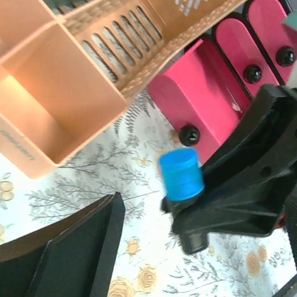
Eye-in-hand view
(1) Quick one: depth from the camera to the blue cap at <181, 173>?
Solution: 0.193 meters.
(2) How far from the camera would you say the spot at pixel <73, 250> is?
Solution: 0.099 meters.
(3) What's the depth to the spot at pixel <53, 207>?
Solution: 0.292 meters.
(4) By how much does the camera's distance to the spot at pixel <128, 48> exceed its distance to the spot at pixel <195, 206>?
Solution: 0.220 meters.
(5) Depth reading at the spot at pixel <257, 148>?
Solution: 0.210 meters.
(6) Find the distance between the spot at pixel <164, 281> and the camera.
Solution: 0.343 meters.
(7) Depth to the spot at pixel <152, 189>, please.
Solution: 0.377 meters.
